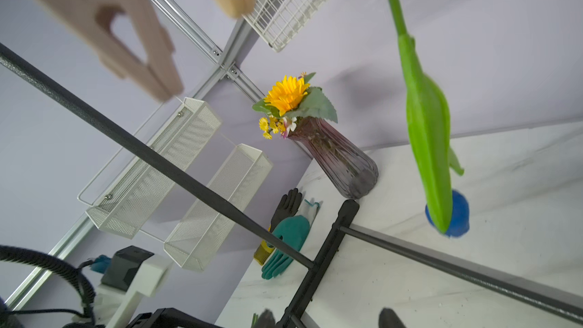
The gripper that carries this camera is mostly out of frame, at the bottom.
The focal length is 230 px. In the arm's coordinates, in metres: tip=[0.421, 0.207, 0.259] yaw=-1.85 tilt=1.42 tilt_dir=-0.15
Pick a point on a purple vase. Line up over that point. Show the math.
Purple vase: at (350, 168)
Spot straight below the gripper: below the picture
Gap right in the picture ≈ -0.070 m
Gap up in the picture ≈ 0.369 m
Picture right, in the arm's axes = (cos(yaw), sin(yaw)) = (cos(-1.85), sin(-1.85)) = (-0.276, -0.961)
Picture up, in the arm's axes = (-sin(yaw), cos(yaw)) = (0.961, -0.276)
Move = gap right * picture right + gap up * picture up = -0.070 * (-0.276, -0.961) + 0.369 * (0.961, -0.276) = (0.374, -0.035) m
Goal = tip + move = (0.421, 0.207) + (0.374, -0.035) = (0.795, 0.172) m
Distance to move = sqrt(0.374^2 + (-0.035)^2) = 0.376 m
Lined up before the move (within 0.02 m)? 0.376 >= 0.02, so no
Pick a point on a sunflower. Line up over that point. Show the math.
Sunflower: at (286, 94)
Spot straight below the gripper: below the picture
Gap right in the picture ≈ -0.057 m
Gap up in the picture ≈ 0.324 m
Picture right, in the arm's axes = (cos(yaw), sin(yaw)) = (cos(-1.85), sin(-1.85)) = (-0.276, -0.961)
Picture up, in the arm's axes = (-sin(yaw), cos(yaw)) = (0.961, -0.276)
Move = gap right * picture right + gap up * picture up = -0.057 * (-0.276, -0.961) + 0.324 * (0.961, -0.276) = (0.327, -0.035) m
Goal = tip + move = (0.421, 0.207) + (0.327, -0.035) = (0.748, 0.172) m
Distance to move = sqrt(0.327^2 + (-0.035)^2) = 0.329 m
Lined up before the move (within 0.02 m)? 0.329 >= 0.02, so no
